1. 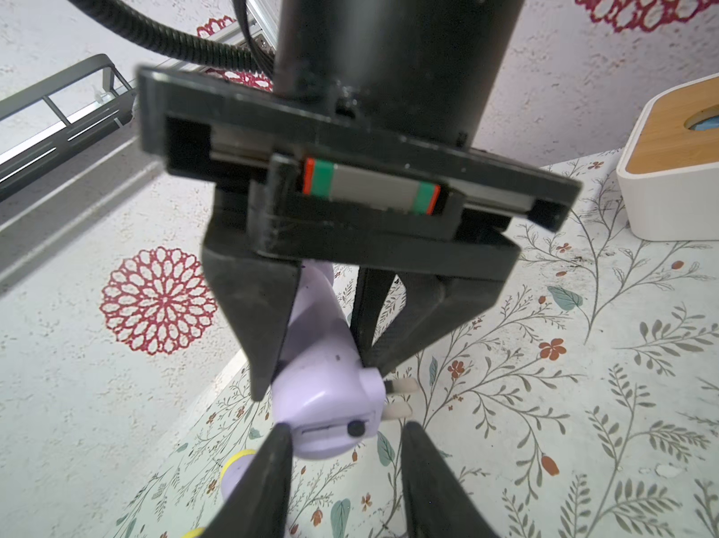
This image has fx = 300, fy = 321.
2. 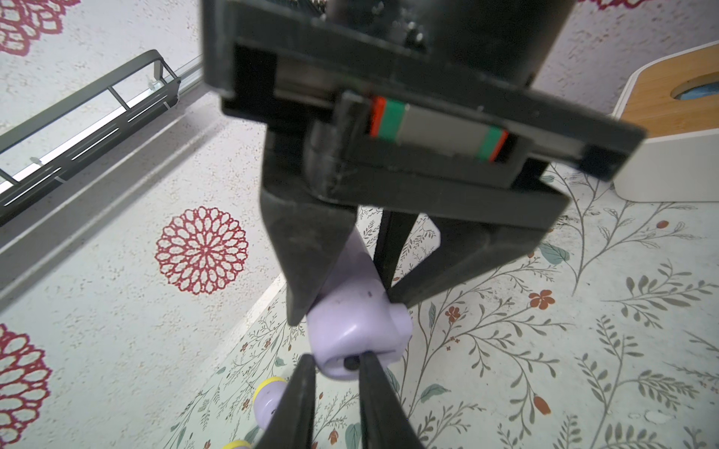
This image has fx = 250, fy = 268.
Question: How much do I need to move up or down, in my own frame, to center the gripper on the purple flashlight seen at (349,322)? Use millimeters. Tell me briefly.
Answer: Target offset 19 mm up.

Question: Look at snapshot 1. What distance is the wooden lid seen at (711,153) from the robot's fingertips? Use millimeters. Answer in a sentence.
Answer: I'd put it at 280 mm.

